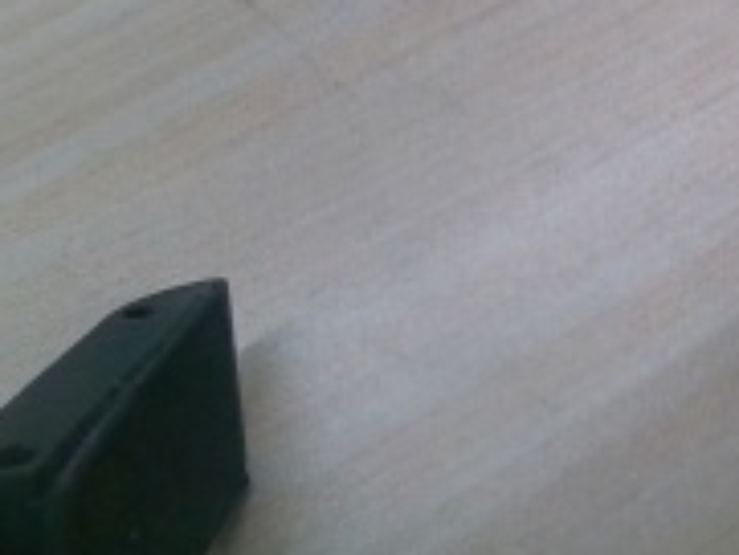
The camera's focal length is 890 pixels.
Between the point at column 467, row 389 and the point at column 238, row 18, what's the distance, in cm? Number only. 6.0
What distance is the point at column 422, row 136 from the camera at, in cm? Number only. 11.7
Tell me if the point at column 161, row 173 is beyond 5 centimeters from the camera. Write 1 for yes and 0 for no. 1
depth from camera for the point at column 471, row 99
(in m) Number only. 0.119
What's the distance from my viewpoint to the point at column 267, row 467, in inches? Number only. 4.1
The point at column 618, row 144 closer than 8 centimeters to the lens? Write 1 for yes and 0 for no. 0
